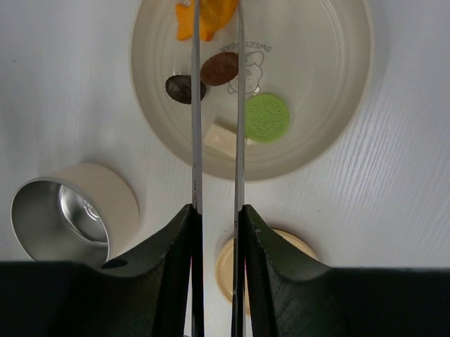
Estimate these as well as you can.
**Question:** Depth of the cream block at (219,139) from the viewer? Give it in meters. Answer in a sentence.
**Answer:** The cream block at (219,139) appears at a camera distance of 0.251m.

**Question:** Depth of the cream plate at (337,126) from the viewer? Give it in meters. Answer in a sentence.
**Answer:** The cream plate at (337,126) appears at a camera distance of 0.226m.

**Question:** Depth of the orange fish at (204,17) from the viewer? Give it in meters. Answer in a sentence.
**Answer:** The orange fish at (204,17) appears at a camera distance of 0.221m.

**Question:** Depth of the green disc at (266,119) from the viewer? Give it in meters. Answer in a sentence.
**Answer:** The green disc at (266,119) appears at a camera distance of 0.242m.

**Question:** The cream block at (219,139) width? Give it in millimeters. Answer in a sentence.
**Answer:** The cream block at (219,139) has a width of 21mm.

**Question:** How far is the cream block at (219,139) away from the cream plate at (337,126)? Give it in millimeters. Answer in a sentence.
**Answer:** Going straight from the cream block at (219,139) to the cream plate at (337,126) covers 101mm.

